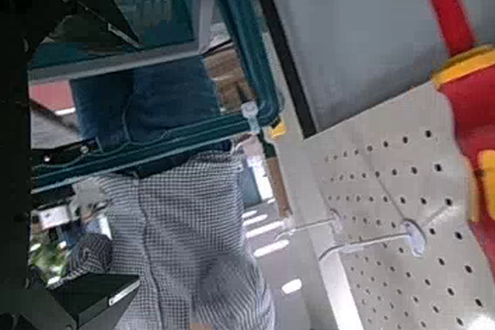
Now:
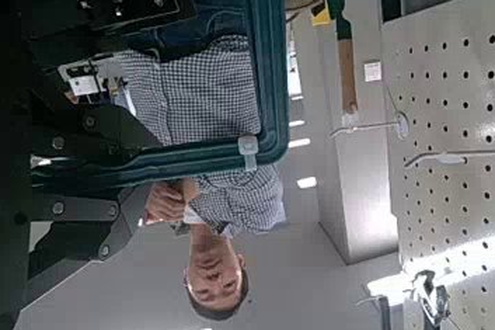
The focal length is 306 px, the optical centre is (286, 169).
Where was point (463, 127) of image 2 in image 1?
[375, 217]
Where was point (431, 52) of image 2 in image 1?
[338, 160]
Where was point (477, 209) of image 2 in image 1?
[406, 289]
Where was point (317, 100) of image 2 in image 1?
hidden
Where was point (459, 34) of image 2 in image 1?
[351, 146]
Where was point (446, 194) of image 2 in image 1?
[383, 279]
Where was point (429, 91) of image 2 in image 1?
[346, 191]
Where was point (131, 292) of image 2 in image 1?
out of view
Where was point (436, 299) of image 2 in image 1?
out of view
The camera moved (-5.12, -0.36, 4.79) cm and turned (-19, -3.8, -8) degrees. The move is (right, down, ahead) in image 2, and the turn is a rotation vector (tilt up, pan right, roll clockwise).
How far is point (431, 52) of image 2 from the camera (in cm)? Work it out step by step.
In image 1: (338, 160)
Lens distortion: small
Corrected for the turn = (338, 160) rotated by (19, 3.8, 8) degrees = (372, 63)
Parallax in x = 372 - 431 = -59 px
Pixels from centre = 372 - 286 = 86 px
Depth = (focal length · move right - pixels from centre · move ahead) / parallax = (306 · (-5.12) - 86 · 4.79) / (-59) = (-1566.72 - 411.94) / (-59) = -1978.66 / (-59) = 33.5 cm
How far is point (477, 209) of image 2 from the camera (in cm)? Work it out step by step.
In image 1: (406, 289)
Lens distortion: small
Corrected for the turn = (406, 289) rotated by (19, 3.8, 8) degrees = (409, 199)
Parallax in x = 409 - 477 = -68 px
Pixels from centre = 409 - 286 = 123 px
Depth = (focal length · move right - pixels from centre · move ahead) / parallax = (306 · (-5.12) - 123 · 4.79) / (-68) = (-1566.72 - 589.17) / (-68) = -2155.89 / (-68) = 31.7 cm
